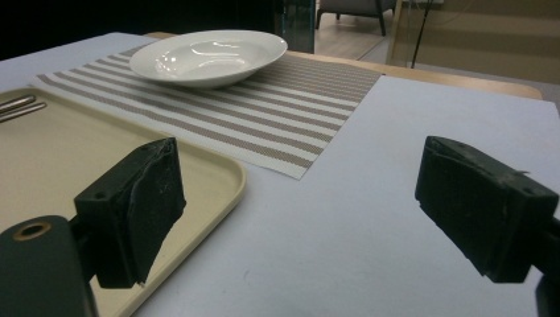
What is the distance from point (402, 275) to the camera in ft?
0.53

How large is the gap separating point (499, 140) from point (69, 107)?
460 millimetres

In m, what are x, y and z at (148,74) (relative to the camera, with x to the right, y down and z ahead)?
(-0.158, -0.101, 0.346)

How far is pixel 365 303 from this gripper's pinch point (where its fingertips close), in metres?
0.09

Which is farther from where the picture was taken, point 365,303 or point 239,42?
point 239,42

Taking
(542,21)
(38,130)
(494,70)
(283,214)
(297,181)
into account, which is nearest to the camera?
(283,214)

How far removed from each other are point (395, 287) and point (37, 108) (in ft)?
1.38

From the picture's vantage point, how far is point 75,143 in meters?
0.28

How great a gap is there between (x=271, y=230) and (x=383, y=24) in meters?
3.31

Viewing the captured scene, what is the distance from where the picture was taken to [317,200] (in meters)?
0.21

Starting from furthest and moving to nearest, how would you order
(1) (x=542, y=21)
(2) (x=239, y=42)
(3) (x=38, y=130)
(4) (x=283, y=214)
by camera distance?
(1) (x=542, y=21), (2) (x=239, y=42), (3) (x=38, y=130), (4) (x=283, y=214)

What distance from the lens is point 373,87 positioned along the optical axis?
1.206 feet

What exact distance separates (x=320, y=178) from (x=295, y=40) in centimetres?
201.8

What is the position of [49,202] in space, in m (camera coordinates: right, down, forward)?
(-0.176, 0.034, 0.217)

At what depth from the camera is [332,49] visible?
104.38 inches

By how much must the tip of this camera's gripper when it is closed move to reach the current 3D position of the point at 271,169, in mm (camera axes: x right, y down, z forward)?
(-16, 3, 132)

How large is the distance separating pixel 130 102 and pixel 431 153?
0.36 m

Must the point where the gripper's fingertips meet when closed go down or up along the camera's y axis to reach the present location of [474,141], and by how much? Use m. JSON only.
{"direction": "up", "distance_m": 0.022}

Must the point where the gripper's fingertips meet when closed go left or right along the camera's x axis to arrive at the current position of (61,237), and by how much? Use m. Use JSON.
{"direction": "left", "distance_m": 0.055}

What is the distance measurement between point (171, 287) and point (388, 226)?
14.0cm

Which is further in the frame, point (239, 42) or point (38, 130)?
point (239, 42)

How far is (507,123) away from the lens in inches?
11.21

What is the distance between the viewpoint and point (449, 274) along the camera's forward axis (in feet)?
0.53

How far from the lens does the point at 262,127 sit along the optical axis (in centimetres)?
29.8

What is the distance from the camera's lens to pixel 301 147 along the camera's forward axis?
267 millimetres

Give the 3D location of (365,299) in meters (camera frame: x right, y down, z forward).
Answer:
(0.046, 0.075, 0.153)

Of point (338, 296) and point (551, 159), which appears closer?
point (338, 296)
